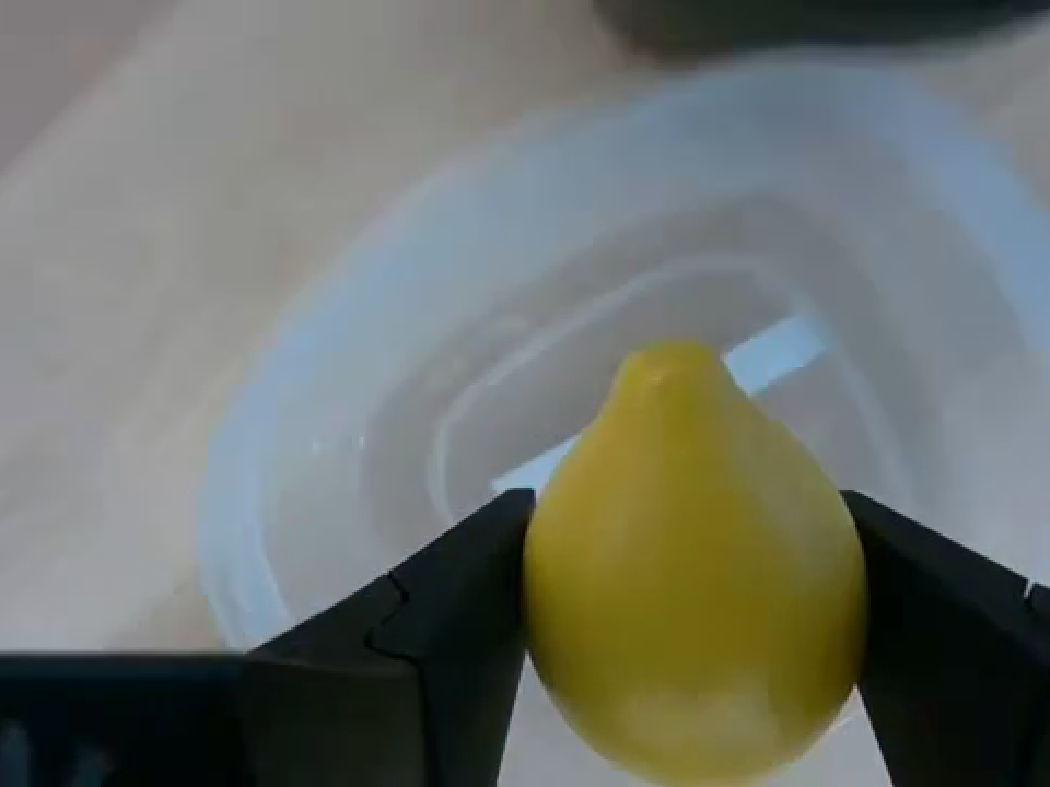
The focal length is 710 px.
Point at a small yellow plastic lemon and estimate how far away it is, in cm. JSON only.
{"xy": [692, 560], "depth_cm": 8.0}
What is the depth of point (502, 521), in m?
0.091
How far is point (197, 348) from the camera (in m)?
0.169
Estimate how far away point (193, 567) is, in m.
0.177
